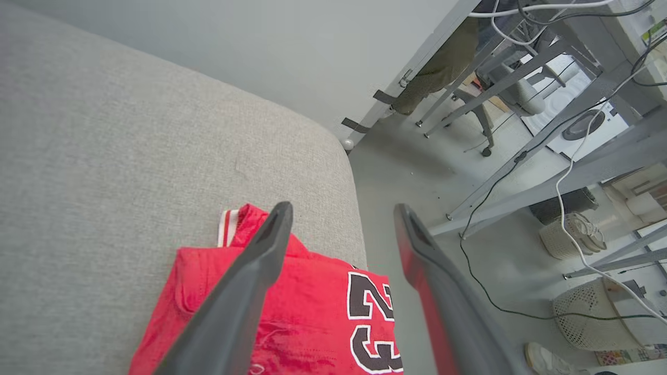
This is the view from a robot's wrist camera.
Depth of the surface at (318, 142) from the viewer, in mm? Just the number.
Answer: 407
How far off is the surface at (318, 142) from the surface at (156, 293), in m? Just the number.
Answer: 0.287
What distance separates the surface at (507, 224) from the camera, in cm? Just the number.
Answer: 153.3
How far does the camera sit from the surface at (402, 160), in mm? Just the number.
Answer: 1337
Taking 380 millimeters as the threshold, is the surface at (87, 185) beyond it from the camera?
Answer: no
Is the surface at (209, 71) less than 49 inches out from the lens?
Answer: yes
